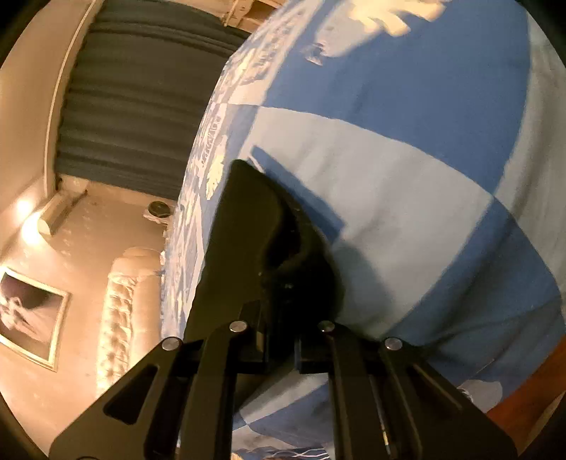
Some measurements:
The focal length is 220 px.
Q: Tell me whether pixel column 124, row 196 is closer to the camera than pixel column 377, row 356.
A: no
Q: What is the depth value of pixel column 179, row 74, in metres? Digits only.
A: 2.05
Q: Measure how far pixel column 160, row 331 and pixel column 377, row 356 are from each other. Give it in metres. Digits only.
A: 1.73
Q: How much distance separates the camera from pixel column 160, row 331, in metres? Digits only.
A: 1.31
Q: Not the pixel distance, the real one: how far is pixel column 179, row 74 from pixel column 168, row 181, in metres? Digits only.
A: 1.55
Q: Pixel column 168, row 181 and pixel column 373, row 99: which is further from the camera?
A: pixel column 168, row 181
Q: Please report the distance between the lens and pixel column 363, row 191. Give it in metres. Digits only.
A: 0.08
